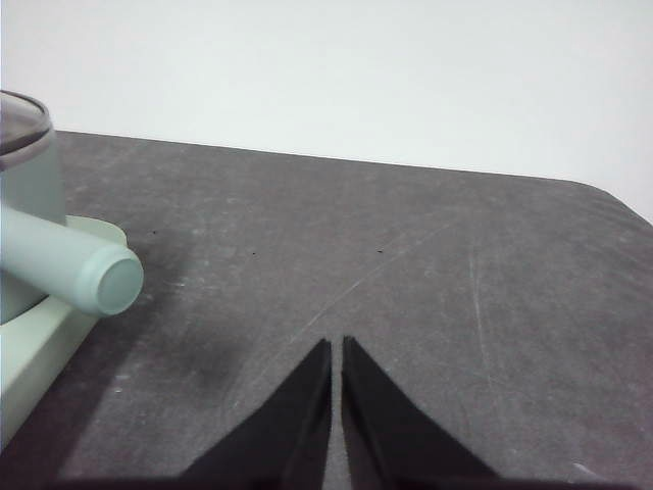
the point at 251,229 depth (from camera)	485 mm
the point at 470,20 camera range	636 mm
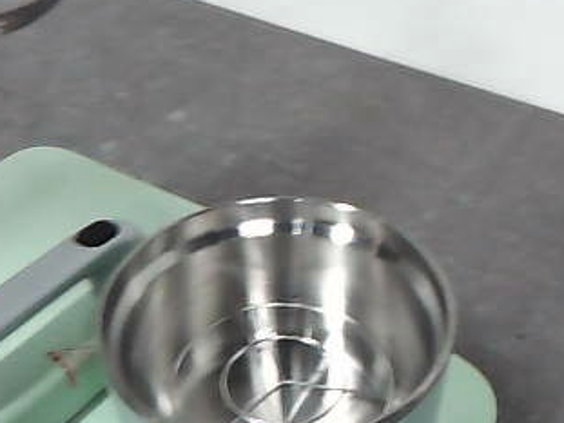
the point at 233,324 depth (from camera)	420 mm
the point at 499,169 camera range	688 mm
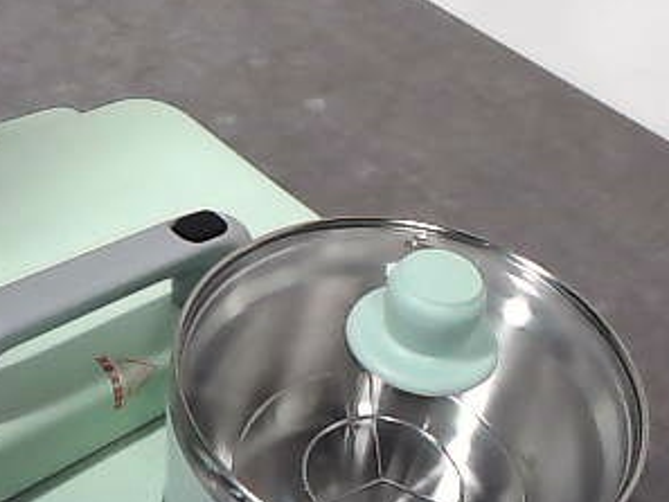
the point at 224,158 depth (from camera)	504 mm
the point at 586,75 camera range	803 mm
